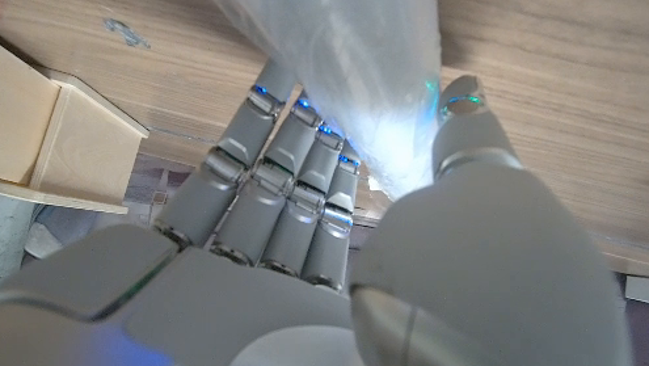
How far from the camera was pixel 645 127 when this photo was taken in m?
0.136

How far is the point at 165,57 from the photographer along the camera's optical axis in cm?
19.0

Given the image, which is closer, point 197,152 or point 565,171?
point 565,171

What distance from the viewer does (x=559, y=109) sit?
0.139m

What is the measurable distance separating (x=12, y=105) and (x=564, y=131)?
15.61 inches

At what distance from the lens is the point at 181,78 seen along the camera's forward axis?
0.216 metres

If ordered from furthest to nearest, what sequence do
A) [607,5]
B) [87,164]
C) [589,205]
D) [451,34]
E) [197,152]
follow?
[197,152], [87,164], [589,205], [451,34], [607,5]

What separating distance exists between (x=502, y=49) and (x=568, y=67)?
2.6 centimetres

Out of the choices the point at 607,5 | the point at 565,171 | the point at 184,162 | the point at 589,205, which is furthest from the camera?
the point at 184,162

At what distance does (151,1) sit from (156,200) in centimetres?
57.4

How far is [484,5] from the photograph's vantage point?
0.321 ft

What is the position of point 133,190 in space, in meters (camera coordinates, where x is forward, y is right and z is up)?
(0.640, -0.422, -0.018)

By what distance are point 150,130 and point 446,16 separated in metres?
0.418

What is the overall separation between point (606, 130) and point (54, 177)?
1.423 ft

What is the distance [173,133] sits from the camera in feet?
1.270

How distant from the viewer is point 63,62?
0.243 metres

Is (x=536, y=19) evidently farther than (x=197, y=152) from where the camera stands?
No

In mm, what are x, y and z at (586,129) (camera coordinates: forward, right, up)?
(148, 131, 24)

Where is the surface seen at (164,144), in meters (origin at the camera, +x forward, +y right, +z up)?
(0.484, -0.264, 0.056)

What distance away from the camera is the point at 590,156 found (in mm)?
172

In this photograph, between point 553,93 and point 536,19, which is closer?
point 536,19

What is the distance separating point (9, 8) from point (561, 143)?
0.332 metres

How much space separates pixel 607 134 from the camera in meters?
0.148
